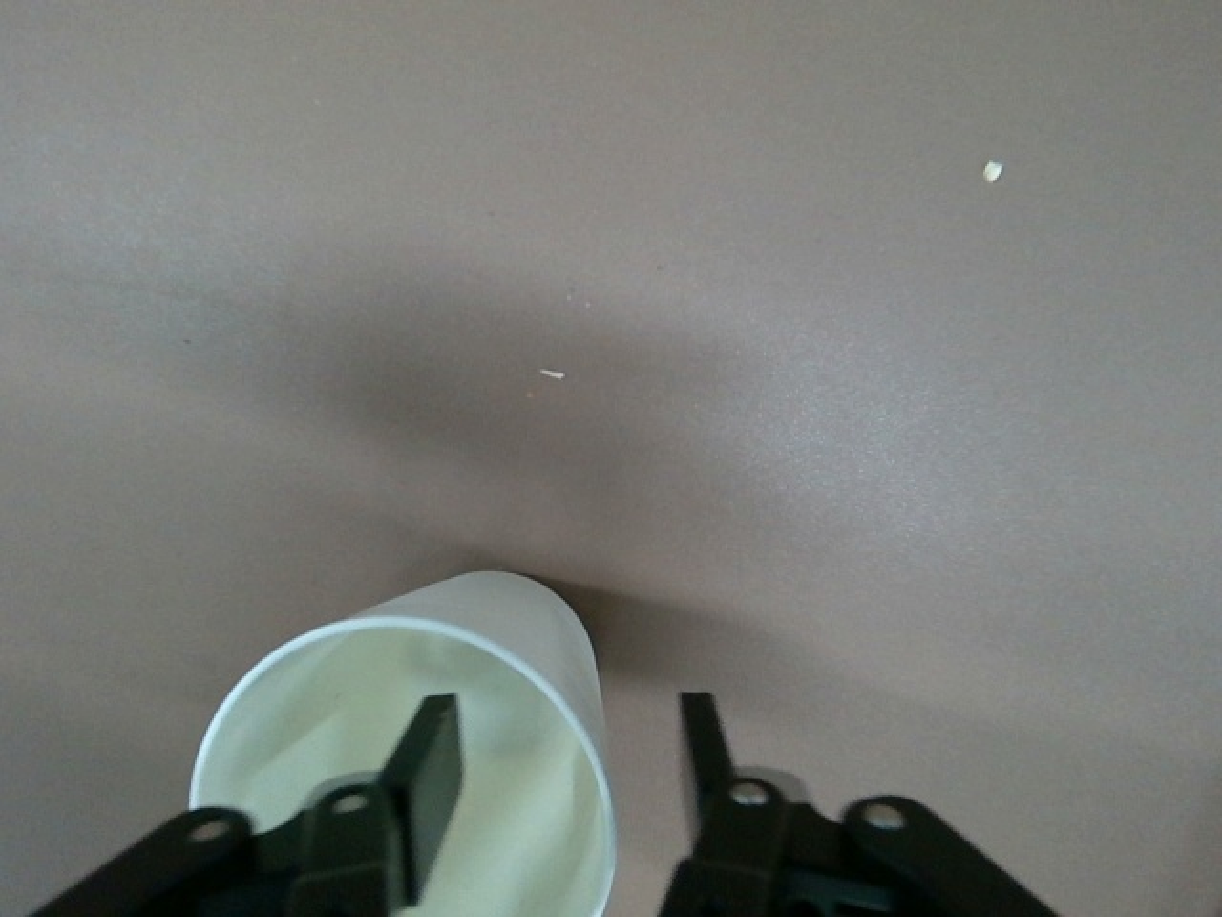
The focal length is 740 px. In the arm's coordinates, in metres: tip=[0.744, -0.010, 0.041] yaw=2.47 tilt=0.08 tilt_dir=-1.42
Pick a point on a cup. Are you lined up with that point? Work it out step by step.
Cup: pixel (316, 717)
Going straight down, the gripper lands at: (582, 674)
Gap right in the image ≈ -0.054 m
Gap up in the image ≈ 0.005 m, ignoring height (the point only appears below the landing spot because of the viewpoint)
Image right, in the arm's axes = (cos(yaw), sin(yaw)) = (cos(2.47), sin(2.47)) = (-0.783, 0.622)
Image up, in the arm's axes = (-sin(yaw), cos(yaw)) = (-0.622, -0.783)
Move = gap right × image right + gap up × image up = -0.054 × (-0.783, 0.622) + 0.005 × (-0.622, -0.783) = (0.039, -0.038) m
New position = tip + move = (0.744, -0.010) + (0.039, -0.038) = (0.783, -0.048) m
Distance to move = √(0.039² + (-0.038)²) = 0.054 m
Lined up (within 0.02 m)? 0.054 ≥ 0.02, so no
